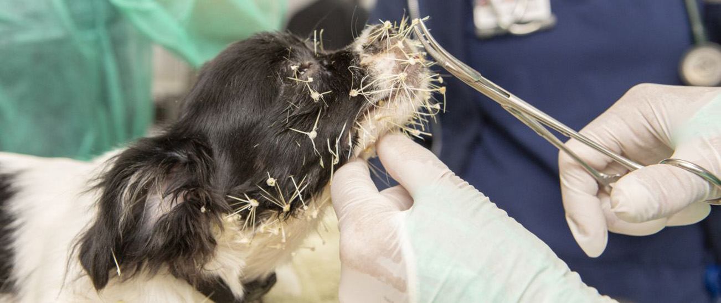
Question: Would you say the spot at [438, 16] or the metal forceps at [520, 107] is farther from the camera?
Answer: It's the spot at [438, 16].

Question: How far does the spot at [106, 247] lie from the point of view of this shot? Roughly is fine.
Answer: Somewhere near 31 cm.

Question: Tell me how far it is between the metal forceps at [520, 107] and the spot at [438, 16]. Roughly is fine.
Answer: They're about 17 cm apart.

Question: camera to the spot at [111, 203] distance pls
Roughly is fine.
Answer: The camera is 32 cm from the spot at [111, 203].

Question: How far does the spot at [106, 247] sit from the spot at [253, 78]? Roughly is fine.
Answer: 13 cm

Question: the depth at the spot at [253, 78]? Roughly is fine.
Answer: About 36 cm from the camera.

